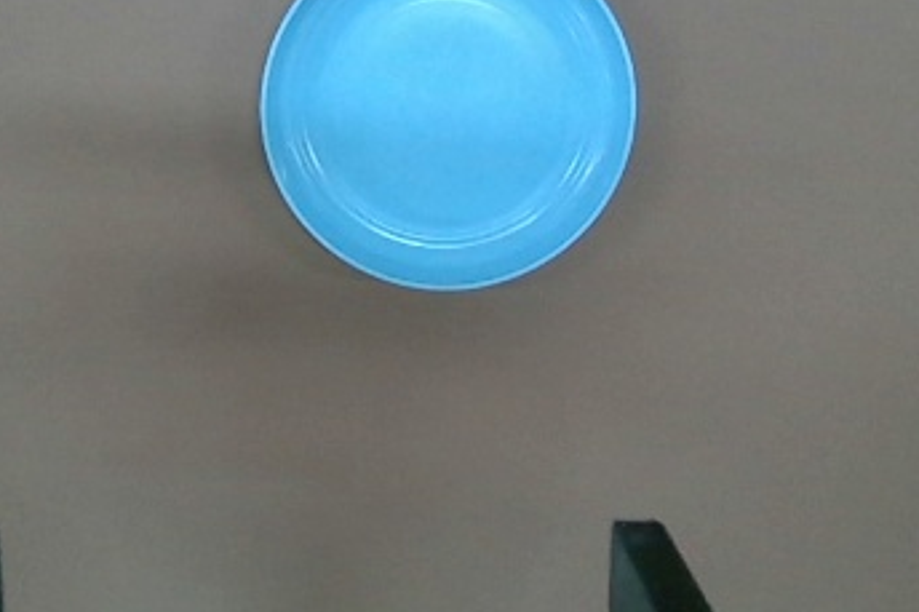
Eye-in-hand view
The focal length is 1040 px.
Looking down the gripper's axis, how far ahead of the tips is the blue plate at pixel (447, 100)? 15.9 in
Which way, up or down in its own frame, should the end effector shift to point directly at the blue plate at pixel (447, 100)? up
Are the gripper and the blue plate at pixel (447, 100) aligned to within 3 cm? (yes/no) no
